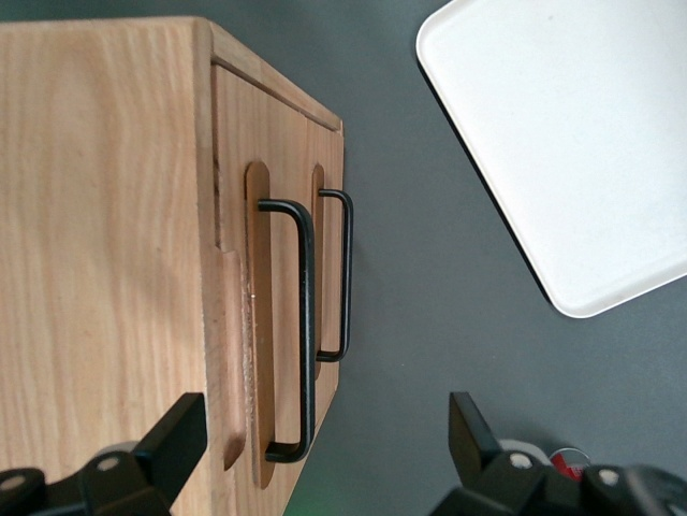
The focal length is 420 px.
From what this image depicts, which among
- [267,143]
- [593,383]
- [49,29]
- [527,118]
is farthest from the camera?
[593,383]

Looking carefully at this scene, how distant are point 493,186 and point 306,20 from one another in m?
0.291

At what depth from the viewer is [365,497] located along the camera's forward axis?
59.0 centimetres

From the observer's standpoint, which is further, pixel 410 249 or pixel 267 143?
pixel 410 249

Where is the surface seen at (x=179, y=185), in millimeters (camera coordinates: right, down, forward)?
(-77, -33, 189)

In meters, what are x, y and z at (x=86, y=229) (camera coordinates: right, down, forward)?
(-0.130, -0.014, 0.203)

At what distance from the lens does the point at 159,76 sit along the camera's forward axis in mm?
182

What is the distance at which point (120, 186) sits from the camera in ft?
0.641

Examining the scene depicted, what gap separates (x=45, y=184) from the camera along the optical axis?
0.204 m

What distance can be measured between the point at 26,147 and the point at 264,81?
0.131m

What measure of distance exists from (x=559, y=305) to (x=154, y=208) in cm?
45.8

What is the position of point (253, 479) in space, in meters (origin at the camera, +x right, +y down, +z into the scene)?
(-0.058, 0.136, 0.252)

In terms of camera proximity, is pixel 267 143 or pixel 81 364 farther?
pixel 267 143

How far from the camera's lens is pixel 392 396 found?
1.812ft

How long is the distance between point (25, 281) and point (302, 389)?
6.43 inches

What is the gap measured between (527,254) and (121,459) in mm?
465

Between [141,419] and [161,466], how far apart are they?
0.124 metres

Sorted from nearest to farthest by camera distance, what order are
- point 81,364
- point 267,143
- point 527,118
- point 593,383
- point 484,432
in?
point 484,432 → point 81,364 → point 267,143 → point 527,118 → point 593,383

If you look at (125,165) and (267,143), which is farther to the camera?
(267,143)

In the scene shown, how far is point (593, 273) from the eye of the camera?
0.474 meters

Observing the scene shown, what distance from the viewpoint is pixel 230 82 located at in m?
0.209

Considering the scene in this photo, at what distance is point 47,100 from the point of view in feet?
0.641

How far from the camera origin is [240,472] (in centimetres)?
23.3
